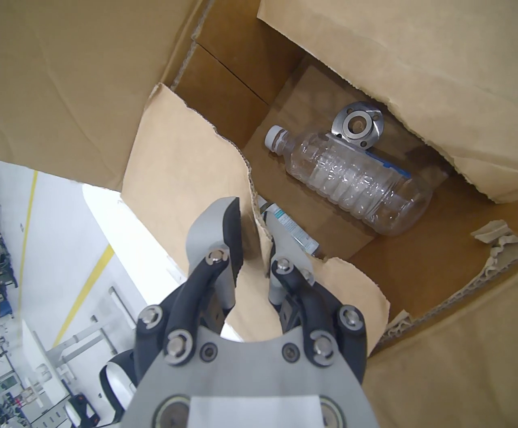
**Question:** Tell me how wide the round metal flange seen at 358,124 is. Roughly is fine. Spell it out.
**Answer:** Five centimetres.

**Question:** In the actual world, the cardboard seen at 441,63 is how far from the round metal flange seen at 358,124? Roughly is fine. Spell it out.
**Answer:** Thirteen centimetres.

